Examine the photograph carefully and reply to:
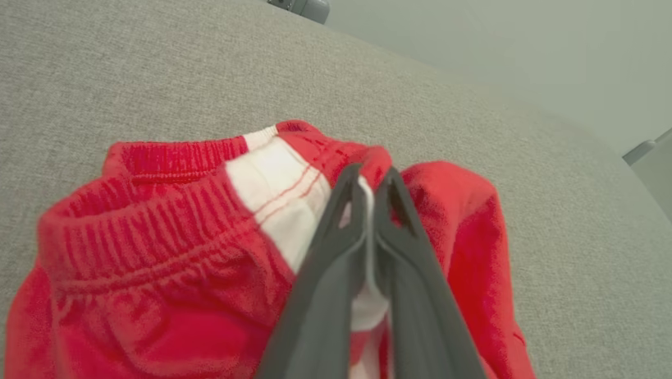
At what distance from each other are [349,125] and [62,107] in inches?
6.16

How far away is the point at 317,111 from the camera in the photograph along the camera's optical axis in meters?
0.259

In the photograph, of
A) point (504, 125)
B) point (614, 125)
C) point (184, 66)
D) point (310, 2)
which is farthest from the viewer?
point (614, 125)

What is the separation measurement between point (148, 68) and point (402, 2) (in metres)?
0.551

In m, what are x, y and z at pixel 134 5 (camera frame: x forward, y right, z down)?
(0.247, -0.127, -0.116)

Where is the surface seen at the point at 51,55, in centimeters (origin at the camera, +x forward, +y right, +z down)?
(19.7, -14.1, -6.6)

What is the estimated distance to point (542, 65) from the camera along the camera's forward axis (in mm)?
786

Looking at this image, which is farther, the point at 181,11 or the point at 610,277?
the point at 610,277

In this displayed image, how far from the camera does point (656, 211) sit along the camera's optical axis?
1.440ft

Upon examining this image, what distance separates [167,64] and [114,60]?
27 mm

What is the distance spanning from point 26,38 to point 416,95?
263 mm

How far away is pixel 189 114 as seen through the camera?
8.29 inches

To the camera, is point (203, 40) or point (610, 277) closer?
point (203, 40)

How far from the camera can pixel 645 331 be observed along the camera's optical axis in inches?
11.21

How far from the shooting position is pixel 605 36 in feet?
2.406

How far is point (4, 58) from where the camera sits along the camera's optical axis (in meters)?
0.184

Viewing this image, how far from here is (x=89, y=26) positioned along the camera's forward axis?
0.717 ft

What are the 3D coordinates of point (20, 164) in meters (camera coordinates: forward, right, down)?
(0.162, -0.126, -0.010)

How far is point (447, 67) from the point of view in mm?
779

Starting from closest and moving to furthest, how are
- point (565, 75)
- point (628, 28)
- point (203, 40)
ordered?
point (203, 40) < point (628, 28) < point (565, 75)

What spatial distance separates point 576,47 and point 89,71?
33.48 inches

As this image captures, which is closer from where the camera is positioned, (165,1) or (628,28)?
(165,1)

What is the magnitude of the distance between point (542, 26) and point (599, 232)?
21.08 inches
